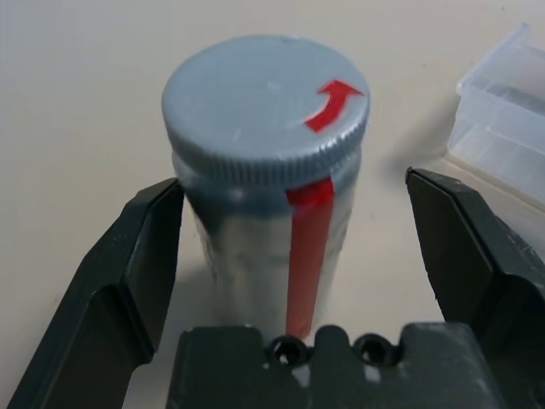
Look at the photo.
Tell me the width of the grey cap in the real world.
It's about 2.0 in across.

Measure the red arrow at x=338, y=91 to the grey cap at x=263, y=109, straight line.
0.8 in or so.

